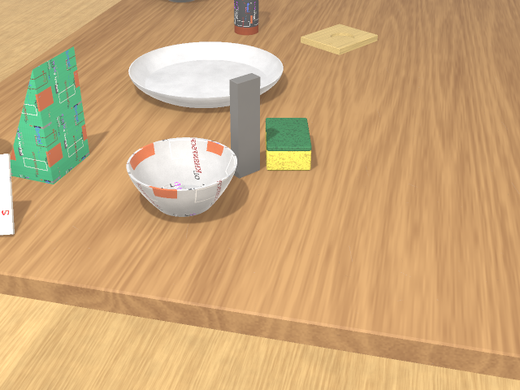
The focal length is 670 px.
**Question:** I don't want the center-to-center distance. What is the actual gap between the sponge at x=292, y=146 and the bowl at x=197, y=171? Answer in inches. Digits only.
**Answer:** 2.4

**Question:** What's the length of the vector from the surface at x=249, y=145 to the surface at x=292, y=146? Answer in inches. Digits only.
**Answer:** 2.2

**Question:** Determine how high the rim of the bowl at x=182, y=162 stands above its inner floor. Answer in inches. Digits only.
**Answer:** 1.9

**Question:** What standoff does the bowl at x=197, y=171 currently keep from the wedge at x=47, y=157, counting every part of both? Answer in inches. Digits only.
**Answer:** 4.1

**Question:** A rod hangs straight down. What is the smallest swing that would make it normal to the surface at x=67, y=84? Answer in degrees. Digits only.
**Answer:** 90

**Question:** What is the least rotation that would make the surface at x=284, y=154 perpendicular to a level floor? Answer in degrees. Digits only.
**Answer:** 2

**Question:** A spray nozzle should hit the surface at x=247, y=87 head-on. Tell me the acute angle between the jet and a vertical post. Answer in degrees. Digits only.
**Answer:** 90

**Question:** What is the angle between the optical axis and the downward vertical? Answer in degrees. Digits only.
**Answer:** 58

